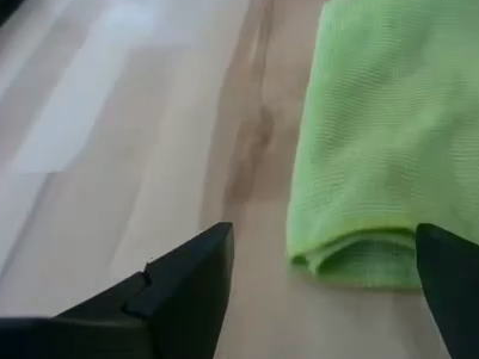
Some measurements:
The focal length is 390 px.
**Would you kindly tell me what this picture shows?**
It shows a folded light green cloth on a pale wood-grain surface, with dark gripper fingers near the bottom of the view.

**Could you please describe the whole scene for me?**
A folded light green cloth lies on a pale surface with a wood-grain pattern. Dark gripper fingers come into view at the lower left and right edges. The picture is a little blurry, and a bright patch of light shows on the surface at the upper left.

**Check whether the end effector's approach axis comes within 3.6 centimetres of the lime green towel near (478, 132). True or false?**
False

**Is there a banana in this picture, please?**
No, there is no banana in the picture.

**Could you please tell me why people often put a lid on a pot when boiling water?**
A lid keeps heat in, so the water boils sooner.

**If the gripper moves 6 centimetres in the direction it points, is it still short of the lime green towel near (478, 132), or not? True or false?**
False

